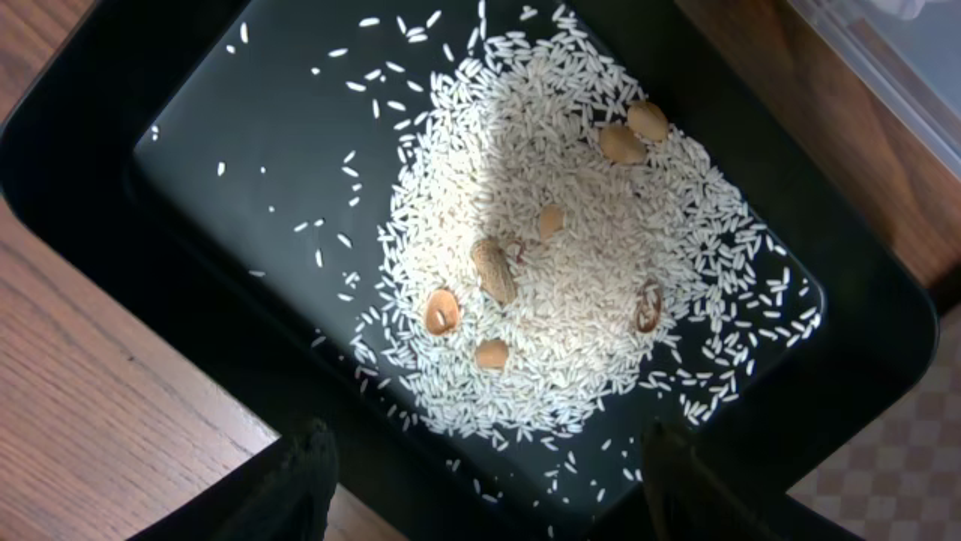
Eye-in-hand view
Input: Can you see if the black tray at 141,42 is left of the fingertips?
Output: yes
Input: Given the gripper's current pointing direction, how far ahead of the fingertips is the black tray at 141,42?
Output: 100 mm
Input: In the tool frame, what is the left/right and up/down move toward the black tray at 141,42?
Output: 109 mm left, 70 mm up
